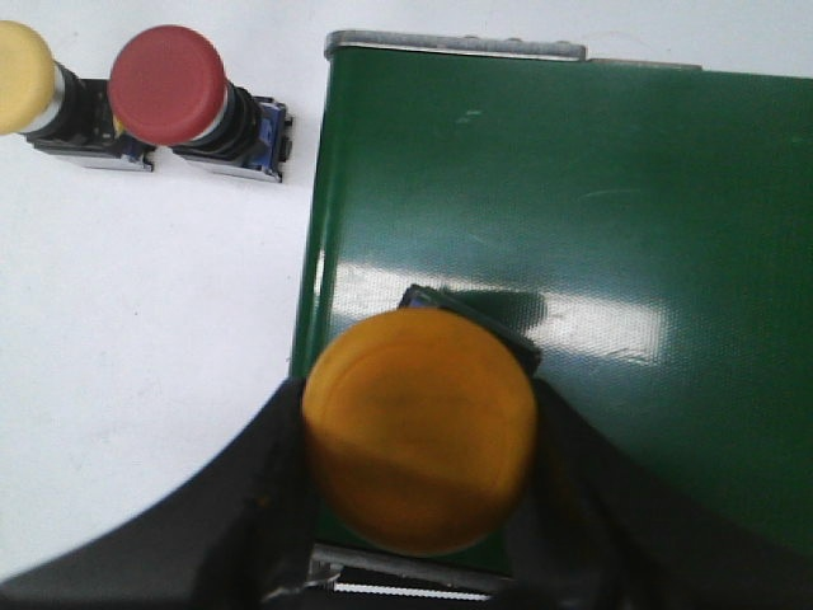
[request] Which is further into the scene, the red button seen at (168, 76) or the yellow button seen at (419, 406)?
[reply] The red button.
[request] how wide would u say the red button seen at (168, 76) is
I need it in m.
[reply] 0.037 meters.
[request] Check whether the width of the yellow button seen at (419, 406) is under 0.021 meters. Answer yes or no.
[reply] No.
